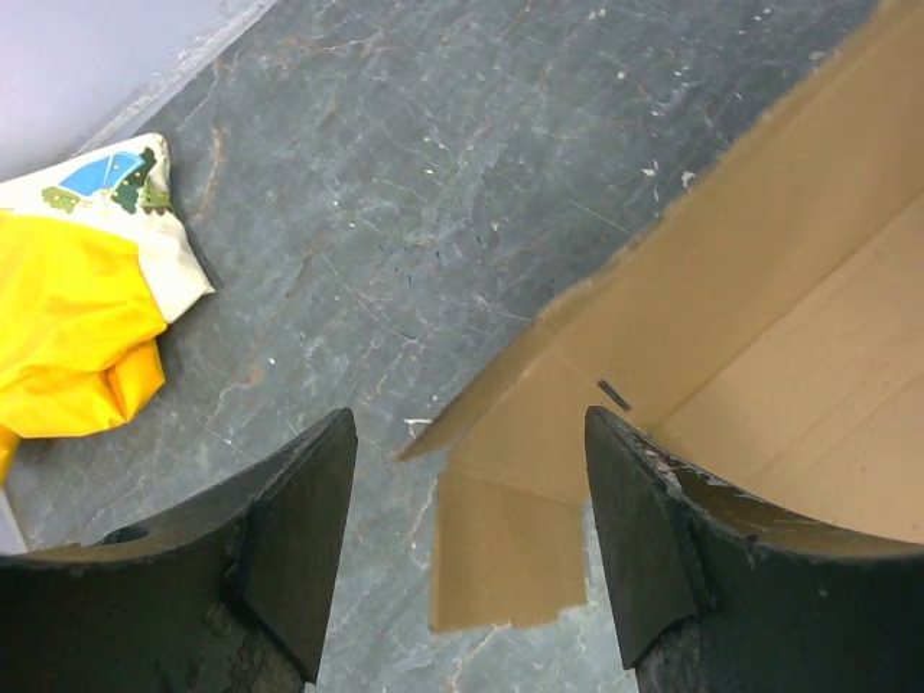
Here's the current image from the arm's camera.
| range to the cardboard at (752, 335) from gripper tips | 26 centimetres |
